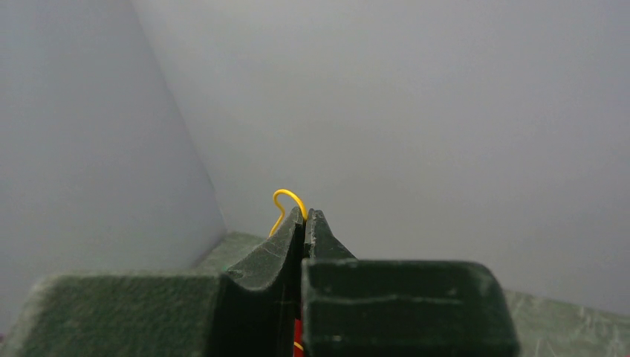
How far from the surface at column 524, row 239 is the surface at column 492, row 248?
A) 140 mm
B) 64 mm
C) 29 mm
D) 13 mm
B)

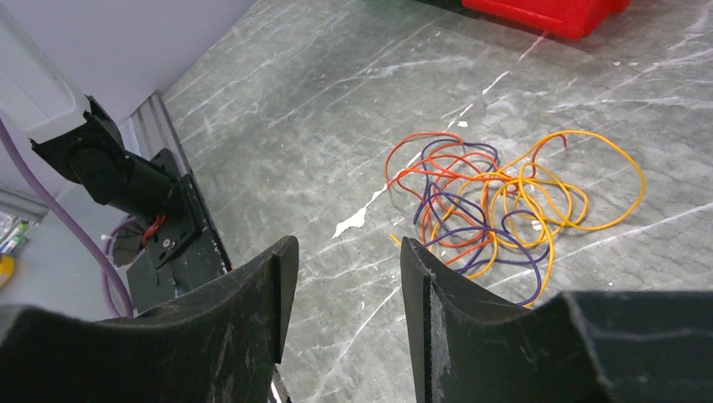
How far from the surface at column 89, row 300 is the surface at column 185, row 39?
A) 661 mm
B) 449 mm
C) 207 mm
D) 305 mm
B)

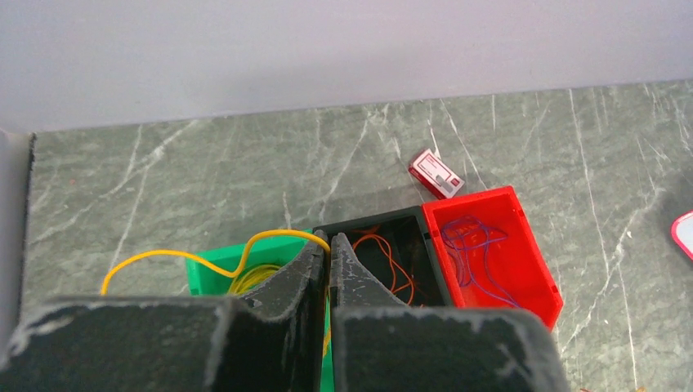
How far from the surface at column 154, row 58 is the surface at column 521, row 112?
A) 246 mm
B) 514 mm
B)

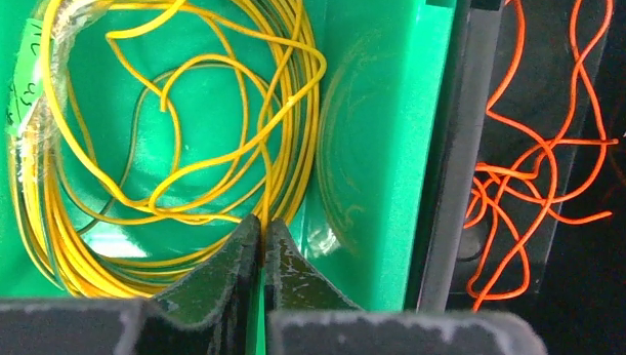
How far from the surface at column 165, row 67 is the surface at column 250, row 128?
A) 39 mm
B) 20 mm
A)

